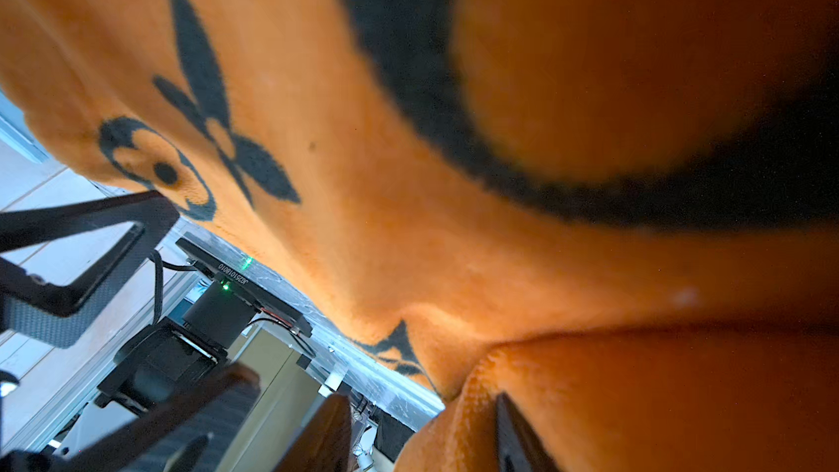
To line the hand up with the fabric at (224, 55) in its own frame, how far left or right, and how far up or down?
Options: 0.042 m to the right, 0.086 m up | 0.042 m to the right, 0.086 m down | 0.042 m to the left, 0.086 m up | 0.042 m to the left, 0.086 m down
0.042 m to the left, 0.086 m up

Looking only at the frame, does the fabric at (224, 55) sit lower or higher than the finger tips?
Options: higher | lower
higher

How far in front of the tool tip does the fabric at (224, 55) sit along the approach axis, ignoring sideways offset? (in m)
0.011 m

